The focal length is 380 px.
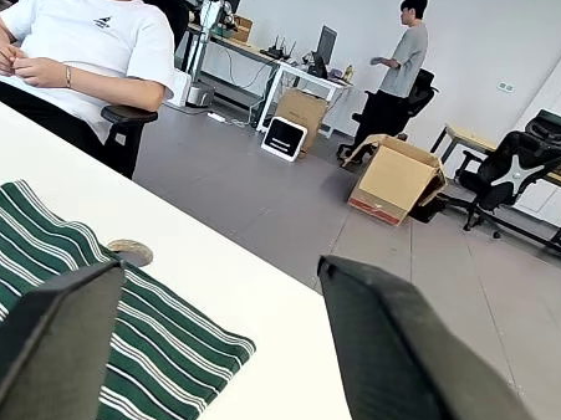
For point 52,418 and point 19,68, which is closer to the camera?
point 52,418

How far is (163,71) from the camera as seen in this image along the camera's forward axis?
1.103 metres

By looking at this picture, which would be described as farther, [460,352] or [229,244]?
[229,244]

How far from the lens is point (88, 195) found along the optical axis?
433 millimetres

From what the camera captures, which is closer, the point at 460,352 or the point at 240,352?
the point at 460,352

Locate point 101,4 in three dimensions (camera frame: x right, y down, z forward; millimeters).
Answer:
(-516, -594, 1058)

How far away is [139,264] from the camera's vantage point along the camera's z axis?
0.364 m

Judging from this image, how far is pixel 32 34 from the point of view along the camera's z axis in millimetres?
1045

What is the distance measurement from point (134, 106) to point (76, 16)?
1.007ft

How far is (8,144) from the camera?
464 millimetres

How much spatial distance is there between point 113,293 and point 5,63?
1.183 m

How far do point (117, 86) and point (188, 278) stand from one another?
2.801 feet

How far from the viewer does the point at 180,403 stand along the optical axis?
0.848 ft

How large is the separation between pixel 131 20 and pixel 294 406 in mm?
1148

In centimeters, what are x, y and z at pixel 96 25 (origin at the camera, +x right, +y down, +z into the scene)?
(-53.2, -53.5, 105.7)

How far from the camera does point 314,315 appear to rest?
0.400 metres

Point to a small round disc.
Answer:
(128, 252)

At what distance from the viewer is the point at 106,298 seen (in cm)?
8.5
